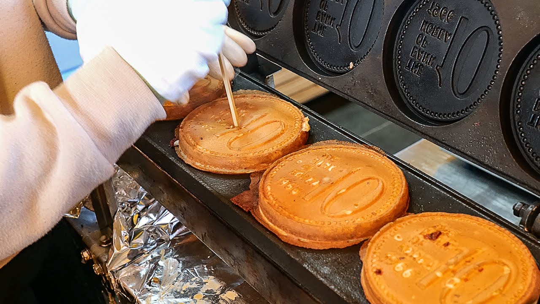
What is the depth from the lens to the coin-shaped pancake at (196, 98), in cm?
54.0
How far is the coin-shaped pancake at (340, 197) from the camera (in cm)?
40.1
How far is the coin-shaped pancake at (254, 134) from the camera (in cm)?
47.6
